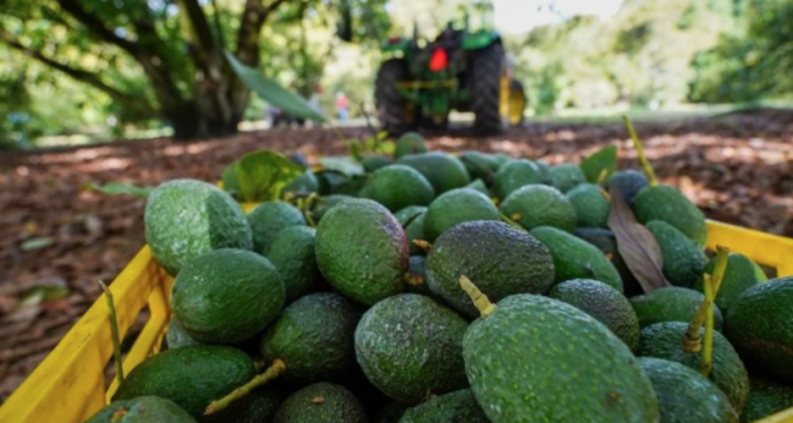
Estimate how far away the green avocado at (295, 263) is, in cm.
43.0
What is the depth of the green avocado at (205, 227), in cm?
43.5
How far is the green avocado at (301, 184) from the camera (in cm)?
64.3
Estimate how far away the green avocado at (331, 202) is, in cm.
56.8
